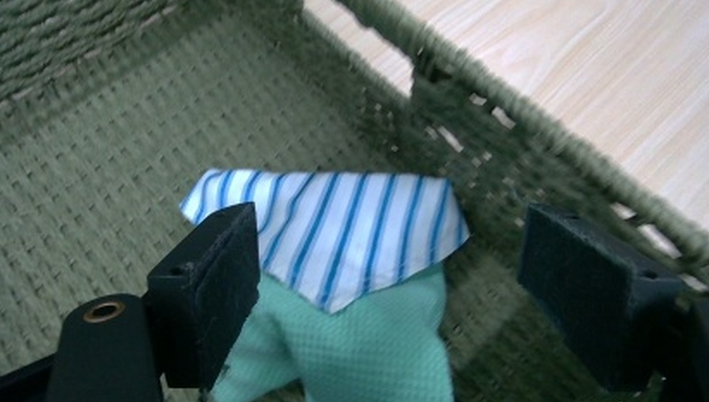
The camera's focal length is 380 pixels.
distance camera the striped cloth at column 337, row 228 17.5 cm.
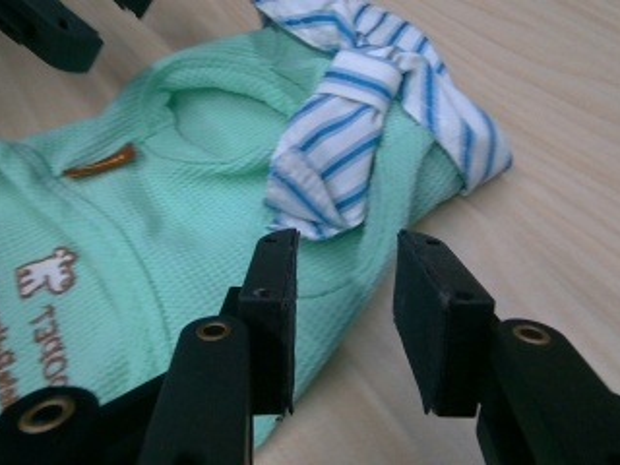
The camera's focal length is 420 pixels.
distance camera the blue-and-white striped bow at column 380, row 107 15.2 cm.
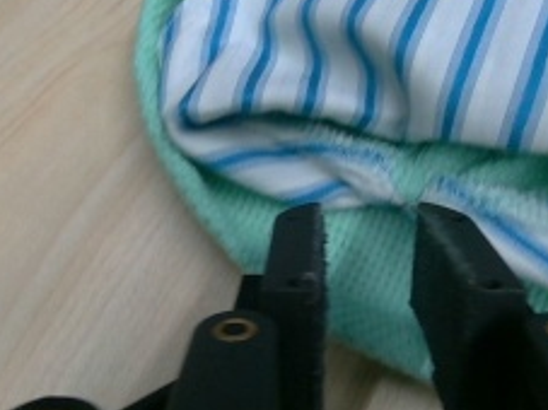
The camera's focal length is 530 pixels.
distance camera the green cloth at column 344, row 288 10.1 cm.
